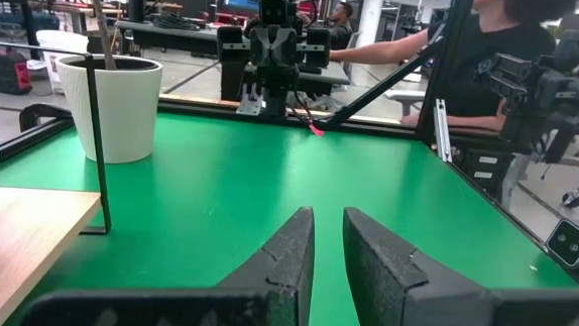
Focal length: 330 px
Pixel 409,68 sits 72.2 centimeters from the camera.
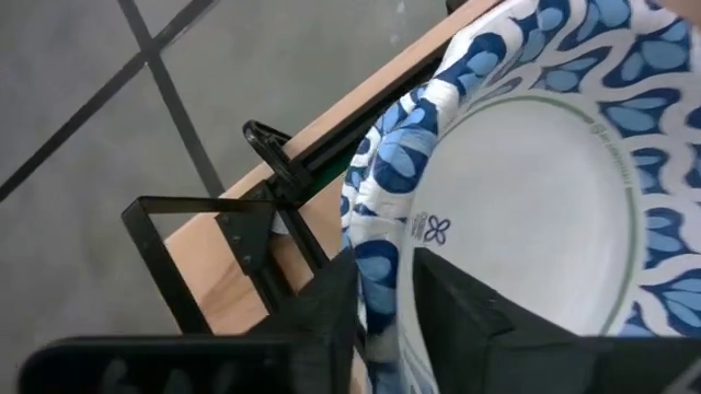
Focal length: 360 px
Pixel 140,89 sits 149.3 centimeters from the camera.
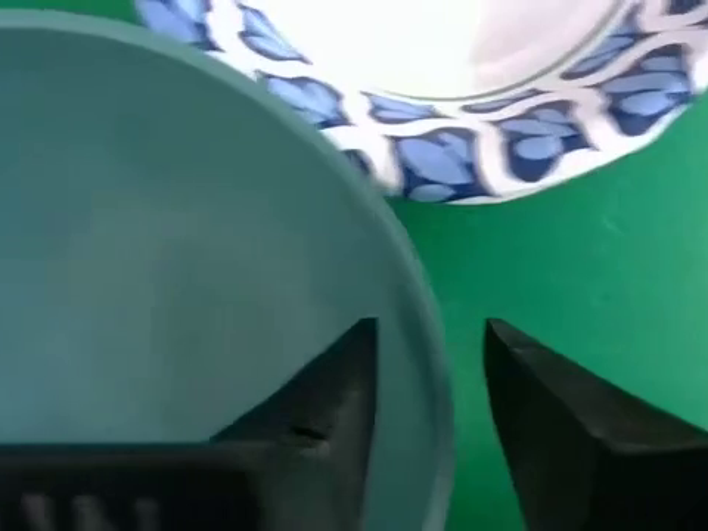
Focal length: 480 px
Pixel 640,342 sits 15.6 centimeters from the camera.
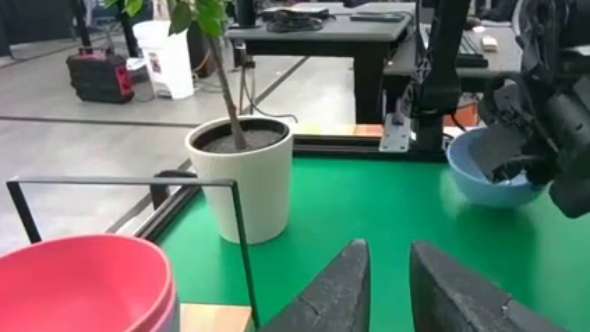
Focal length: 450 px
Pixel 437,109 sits 72.4 centimeters from the camera.
